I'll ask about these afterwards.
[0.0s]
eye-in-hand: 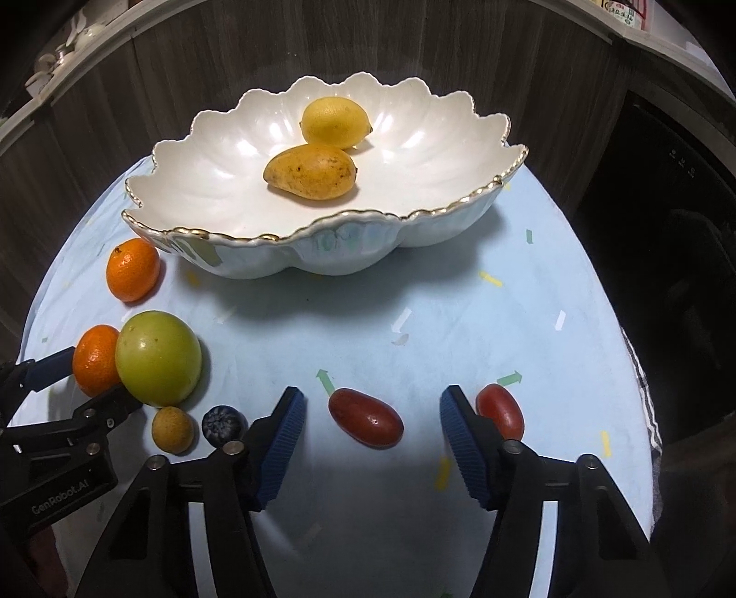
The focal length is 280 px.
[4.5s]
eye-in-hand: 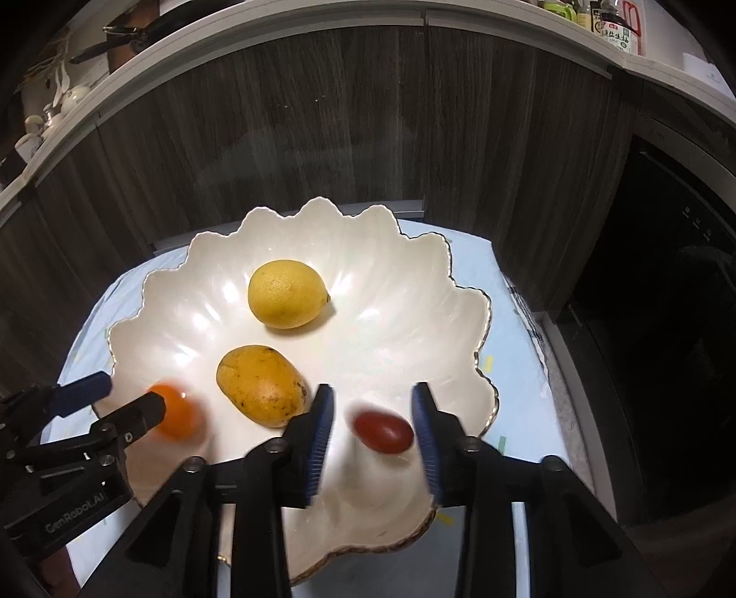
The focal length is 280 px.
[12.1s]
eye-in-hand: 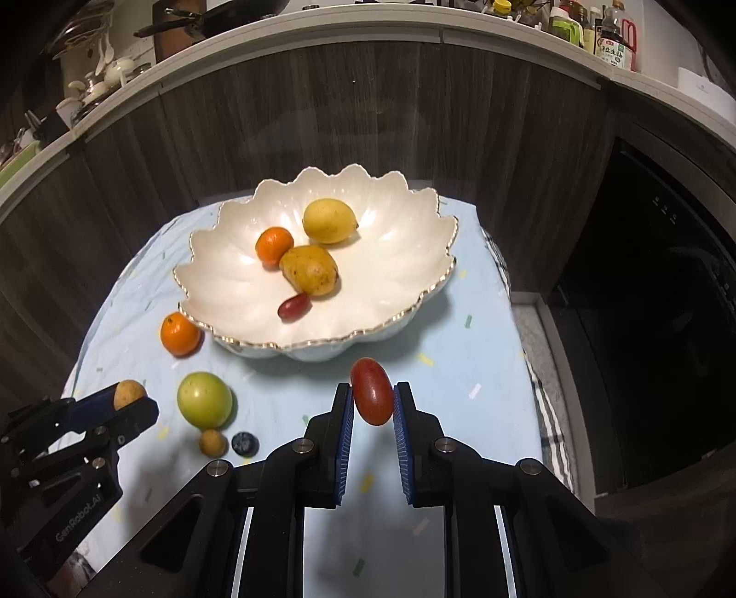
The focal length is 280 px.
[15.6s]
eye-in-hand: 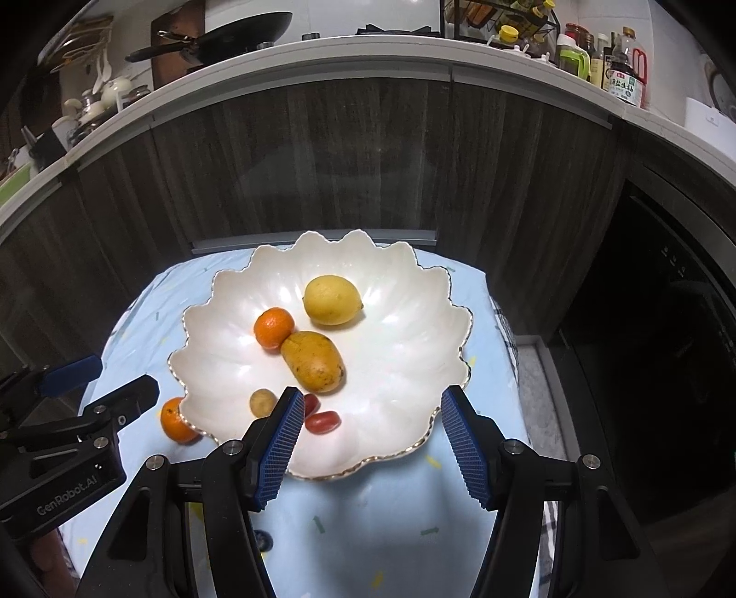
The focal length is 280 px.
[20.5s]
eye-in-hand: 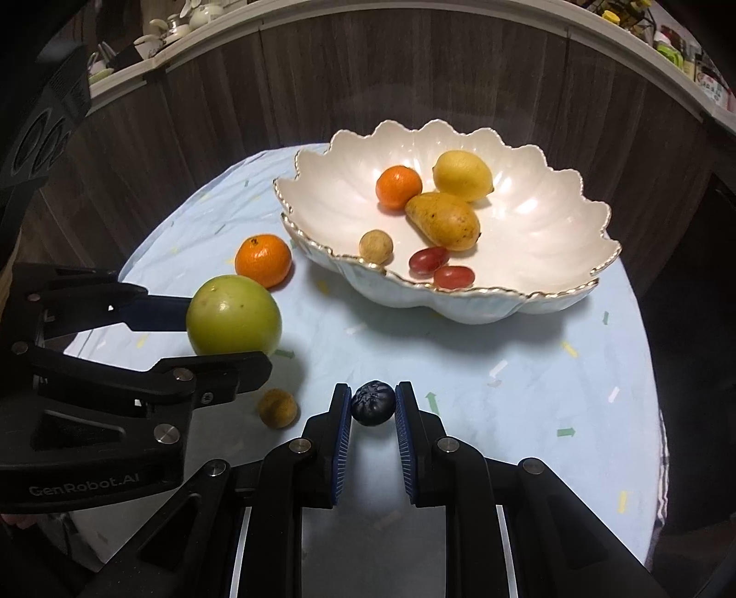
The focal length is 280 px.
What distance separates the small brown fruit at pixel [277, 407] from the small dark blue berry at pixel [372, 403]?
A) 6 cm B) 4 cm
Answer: A
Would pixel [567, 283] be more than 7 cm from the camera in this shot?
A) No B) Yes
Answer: B
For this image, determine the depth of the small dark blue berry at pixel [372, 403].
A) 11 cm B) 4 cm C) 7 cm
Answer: A
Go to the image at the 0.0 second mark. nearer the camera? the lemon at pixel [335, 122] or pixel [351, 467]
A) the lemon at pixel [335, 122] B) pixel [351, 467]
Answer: B
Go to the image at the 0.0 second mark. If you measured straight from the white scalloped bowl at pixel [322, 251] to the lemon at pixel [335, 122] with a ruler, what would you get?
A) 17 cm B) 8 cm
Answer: A
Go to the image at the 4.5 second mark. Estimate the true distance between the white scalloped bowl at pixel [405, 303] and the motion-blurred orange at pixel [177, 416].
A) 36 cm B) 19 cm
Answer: B
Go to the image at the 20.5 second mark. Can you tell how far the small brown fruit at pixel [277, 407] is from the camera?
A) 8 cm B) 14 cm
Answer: B
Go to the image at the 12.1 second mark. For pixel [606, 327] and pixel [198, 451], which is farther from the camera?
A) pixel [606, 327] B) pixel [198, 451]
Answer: A
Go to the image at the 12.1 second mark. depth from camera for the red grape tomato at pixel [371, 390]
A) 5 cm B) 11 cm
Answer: B
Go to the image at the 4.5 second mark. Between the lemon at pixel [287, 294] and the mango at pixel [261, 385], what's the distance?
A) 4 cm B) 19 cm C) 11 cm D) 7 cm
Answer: D
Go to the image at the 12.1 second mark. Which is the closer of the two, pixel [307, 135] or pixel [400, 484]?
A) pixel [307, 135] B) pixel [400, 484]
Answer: B
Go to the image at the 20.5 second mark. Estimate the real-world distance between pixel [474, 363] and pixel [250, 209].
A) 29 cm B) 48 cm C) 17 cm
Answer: A
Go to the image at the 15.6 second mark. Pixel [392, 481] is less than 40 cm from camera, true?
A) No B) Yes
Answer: B
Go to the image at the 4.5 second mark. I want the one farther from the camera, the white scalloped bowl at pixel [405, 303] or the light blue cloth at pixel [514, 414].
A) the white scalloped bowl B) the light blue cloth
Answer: A
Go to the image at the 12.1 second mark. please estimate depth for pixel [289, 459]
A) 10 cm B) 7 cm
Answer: B
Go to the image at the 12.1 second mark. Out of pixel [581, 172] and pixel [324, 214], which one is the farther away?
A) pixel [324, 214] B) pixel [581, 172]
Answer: B
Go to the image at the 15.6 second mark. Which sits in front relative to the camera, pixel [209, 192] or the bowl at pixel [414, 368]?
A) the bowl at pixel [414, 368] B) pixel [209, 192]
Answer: A
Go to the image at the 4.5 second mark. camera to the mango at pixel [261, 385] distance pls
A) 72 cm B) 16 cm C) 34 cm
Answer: B
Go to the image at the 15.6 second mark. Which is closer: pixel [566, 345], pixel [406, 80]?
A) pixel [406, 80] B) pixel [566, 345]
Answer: A
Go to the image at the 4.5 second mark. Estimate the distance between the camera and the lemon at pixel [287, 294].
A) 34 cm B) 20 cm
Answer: B
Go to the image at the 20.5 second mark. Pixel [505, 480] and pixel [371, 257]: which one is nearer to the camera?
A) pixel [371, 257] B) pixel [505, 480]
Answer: B
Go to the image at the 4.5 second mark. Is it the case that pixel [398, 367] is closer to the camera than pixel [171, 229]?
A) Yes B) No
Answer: A
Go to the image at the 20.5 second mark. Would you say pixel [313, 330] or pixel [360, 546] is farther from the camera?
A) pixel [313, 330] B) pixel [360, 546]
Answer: A
